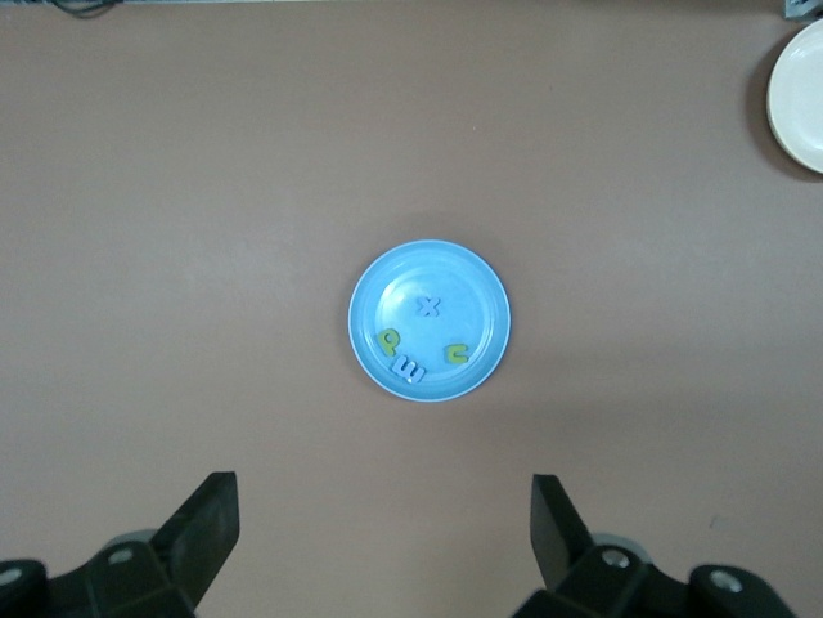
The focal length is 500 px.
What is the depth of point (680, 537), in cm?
65.2
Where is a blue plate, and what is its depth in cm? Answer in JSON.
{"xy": [477, 299], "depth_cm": 63.5}
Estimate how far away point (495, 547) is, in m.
0.649
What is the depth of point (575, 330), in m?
0.642
